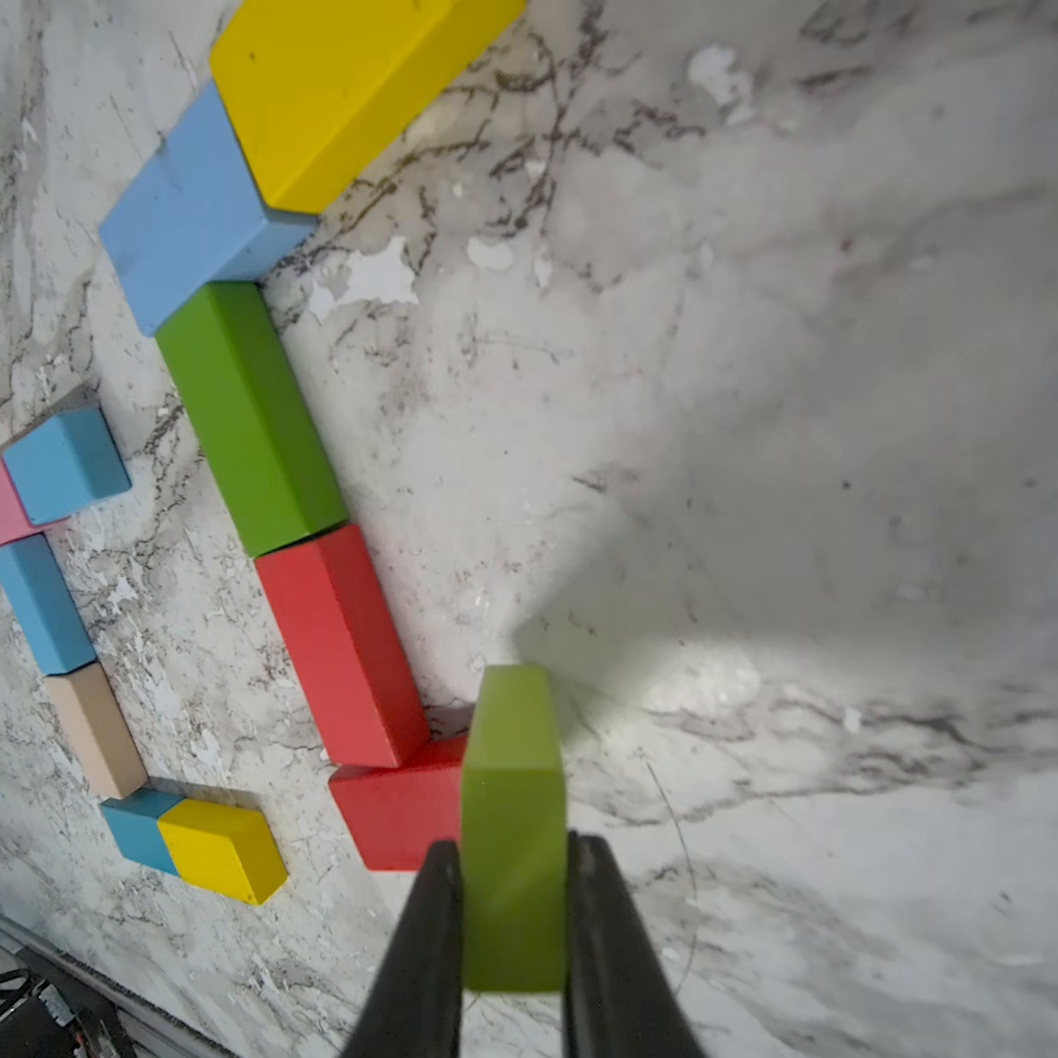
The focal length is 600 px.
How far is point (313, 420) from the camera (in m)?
0.158
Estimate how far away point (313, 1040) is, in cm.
28.3
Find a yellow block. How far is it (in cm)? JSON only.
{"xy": [219, 839], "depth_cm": 23.4}
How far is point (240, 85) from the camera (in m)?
0.119
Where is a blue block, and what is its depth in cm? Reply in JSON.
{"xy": [27, 570], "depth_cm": 26.1}
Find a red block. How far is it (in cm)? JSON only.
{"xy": [320, 577], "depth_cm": 15.2}
